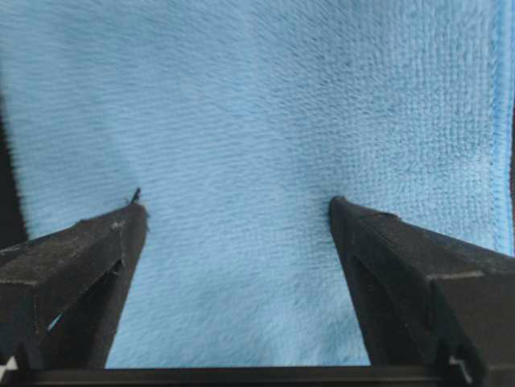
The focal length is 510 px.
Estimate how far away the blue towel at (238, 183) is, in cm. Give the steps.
True span ≈ 13.5 cm
Edge pixels: (19, 183), (499, 183)
Span in pixels = 499 - 19 = 480 px
Distance = focal length · true span / span in pixels = 510 · 13.5 / 480 = 14.3 cm
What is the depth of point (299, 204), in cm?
14.6
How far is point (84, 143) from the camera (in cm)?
14.3
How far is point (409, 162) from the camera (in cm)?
14.2
